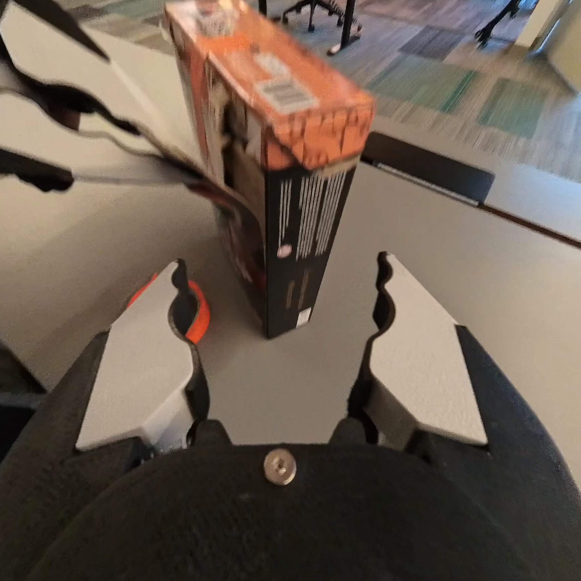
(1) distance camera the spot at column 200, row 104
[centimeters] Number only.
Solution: 18.5
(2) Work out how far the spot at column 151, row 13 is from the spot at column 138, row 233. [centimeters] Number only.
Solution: 445.1
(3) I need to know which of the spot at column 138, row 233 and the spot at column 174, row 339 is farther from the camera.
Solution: spot at column 138, row 233
